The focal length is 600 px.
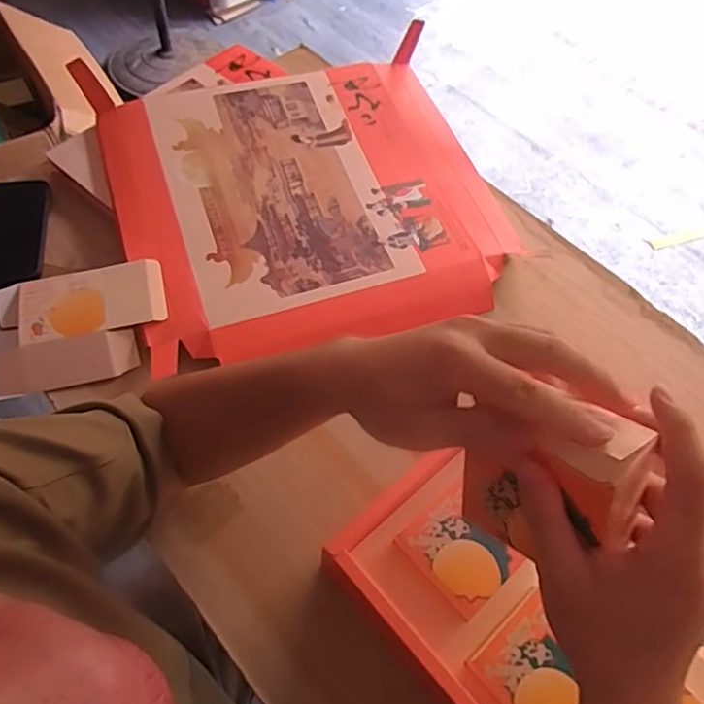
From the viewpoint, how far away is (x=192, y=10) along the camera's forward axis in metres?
2.376

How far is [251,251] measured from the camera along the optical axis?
699 millimetres

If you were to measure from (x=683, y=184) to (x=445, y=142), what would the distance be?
69.20 inches

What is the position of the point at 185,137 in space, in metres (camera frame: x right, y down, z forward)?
(-0.216, -0.279, 0.766)

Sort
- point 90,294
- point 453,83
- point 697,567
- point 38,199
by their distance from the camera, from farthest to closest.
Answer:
point 453,83 → point 38,199 → point 90,294 → point 697,567

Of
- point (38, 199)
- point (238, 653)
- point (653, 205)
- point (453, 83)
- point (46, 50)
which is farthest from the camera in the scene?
point (453, 83)

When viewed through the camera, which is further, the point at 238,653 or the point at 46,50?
the point at 46,50

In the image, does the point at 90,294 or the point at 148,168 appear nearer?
the point at 90,294

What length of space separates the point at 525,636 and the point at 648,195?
205.8 centimetres

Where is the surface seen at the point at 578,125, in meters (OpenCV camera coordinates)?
(0.869, -0.871, 2.297)

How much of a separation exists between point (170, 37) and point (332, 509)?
83.45 inches

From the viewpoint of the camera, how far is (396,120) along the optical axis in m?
0.848

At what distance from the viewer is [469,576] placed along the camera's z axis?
49.7 centimetres

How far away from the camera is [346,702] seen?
48.9cm

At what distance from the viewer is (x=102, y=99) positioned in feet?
2.485

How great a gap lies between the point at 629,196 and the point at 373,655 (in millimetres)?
2049

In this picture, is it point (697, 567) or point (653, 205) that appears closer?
point (697, 567)

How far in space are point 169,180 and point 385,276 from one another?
0.293 metres

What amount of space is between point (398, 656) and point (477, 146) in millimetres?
1984

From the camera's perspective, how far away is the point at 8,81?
1.401m

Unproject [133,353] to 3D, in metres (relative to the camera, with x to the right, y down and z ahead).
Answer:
(-0.231, 0.002, 0.625)

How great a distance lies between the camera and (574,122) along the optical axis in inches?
90.63

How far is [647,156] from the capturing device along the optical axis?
225.5 cm
